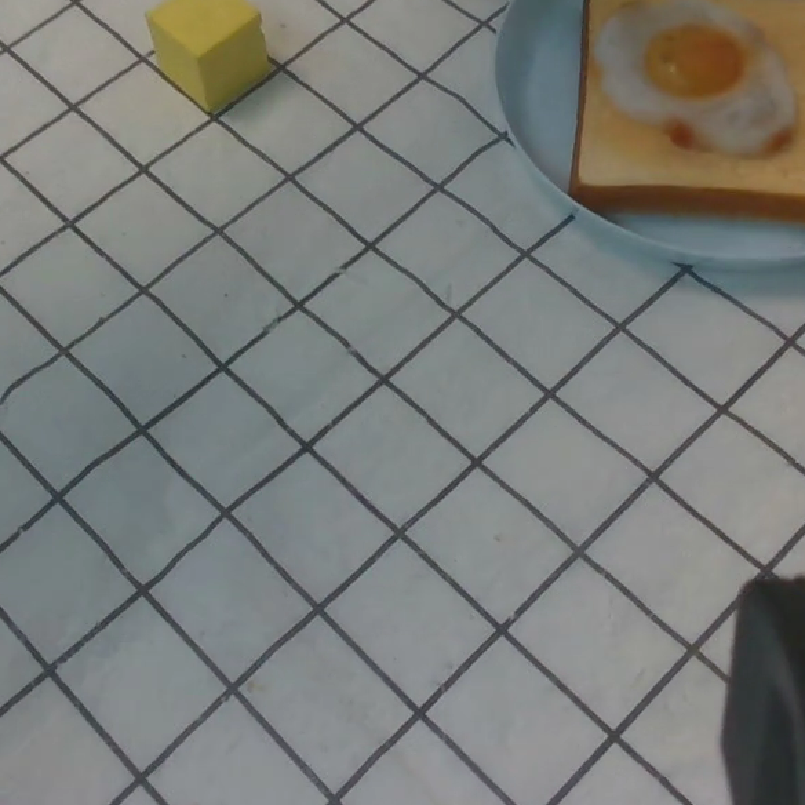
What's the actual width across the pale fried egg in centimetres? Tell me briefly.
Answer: The width across the pale fried egg works out to 7.8 cm.
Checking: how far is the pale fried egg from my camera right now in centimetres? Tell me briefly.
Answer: From the lens, the pale fried egg is about 50.8 cm away.
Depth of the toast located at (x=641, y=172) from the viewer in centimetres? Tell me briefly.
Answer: The depth of the toast located at (x=641, y=172) is 49.0 cm.
